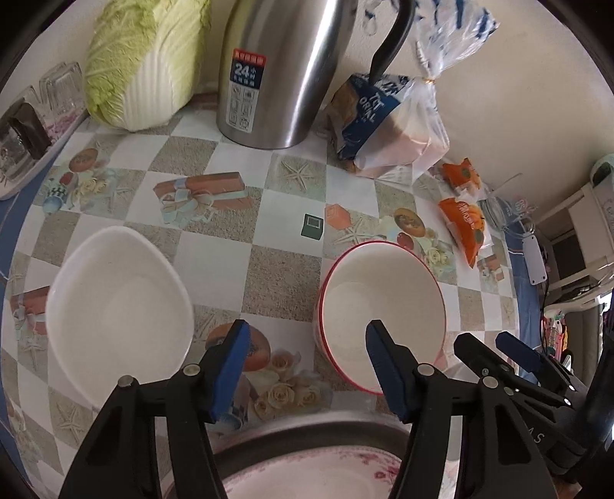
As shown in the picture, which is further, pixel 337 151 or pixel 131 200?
pixel 337 151

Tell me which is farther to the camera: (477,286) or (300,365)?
(477,286)

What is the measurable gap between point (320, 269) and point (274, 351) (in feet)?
0.28

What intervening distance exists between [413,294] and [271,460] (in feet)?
0.55

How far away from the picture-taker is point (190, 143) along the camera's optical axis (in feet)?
0.73

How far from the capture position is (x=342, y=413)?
4.81 inches

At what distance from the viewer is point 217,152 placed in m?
0.23

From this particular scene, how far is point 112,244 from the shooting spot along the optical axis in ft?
0.40

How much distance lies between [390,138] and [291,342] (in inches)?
8.27

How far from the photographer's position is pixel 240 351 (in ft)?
0.33

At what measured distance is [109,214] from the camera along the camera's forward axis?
0.17 meters

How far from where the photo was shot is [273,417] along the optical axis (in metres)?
0.16

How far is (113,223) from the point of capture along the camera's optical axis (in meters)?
0.17

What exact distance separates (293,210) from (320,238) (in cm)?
3.8

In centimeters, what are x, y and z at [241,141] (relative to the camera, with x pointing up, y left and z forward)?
(13.9, 7.4, 23.7)

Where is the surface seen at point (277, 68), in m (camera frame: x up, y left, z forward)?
(0.173, 0.026, 0.154)

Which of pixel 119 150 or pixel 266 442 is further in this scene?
pixel 119 150
